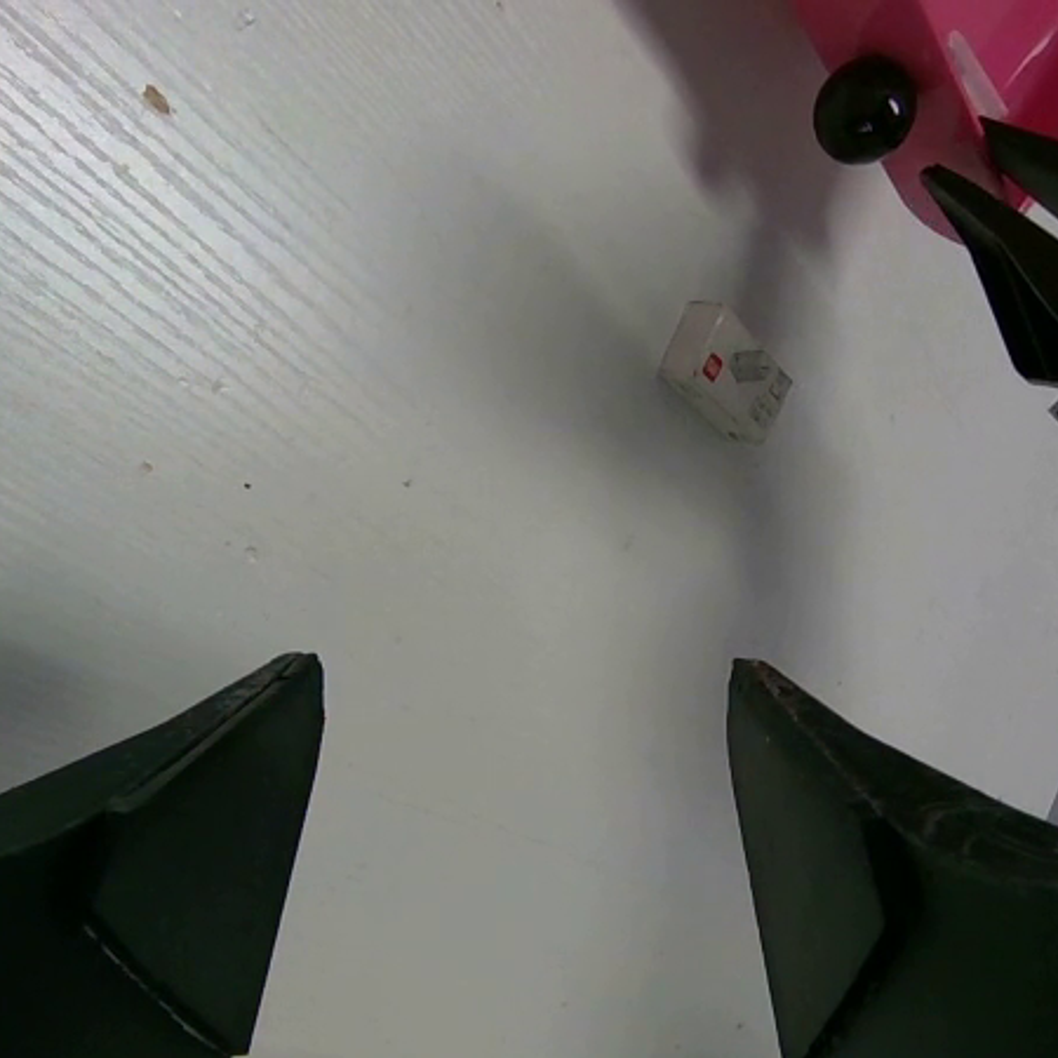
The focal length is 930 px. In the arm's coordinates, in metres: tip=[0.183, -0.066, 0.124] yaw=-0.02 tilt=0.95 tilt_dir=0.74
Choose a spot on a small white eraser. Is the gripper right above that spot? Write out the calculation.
Small white eraser: pixel (737, 386)
Where the gripper would land: (205, 545)
Gap right in the image ≈ 0.192 m
Gap up in the image ≈ 0.027 m
Image right, in the arm's axes = (cos(yaw), sin(yaw)) = (cos(-0.02), sin(-0.02)) = (1.000, -0.020)
Image up, in the arm's axes = (-sin(yaw), cos(yaw)) = (0.020, 1.000)
Move = gap right × image right + gap up × image up = 0.192 × (1.000, -0.020) + 0.027 × (0.020, 1.000) = (0.193, 0.023) m
New position = tip + move = (0.183, -0.066) + (0.193, 0.023) = (0.376, -0.043) m
Distance to move = √(0.193² + 0.023²) = 0.194 m
Lined up (within 0.02 m)? 0.194 ≥ 0.02, so no
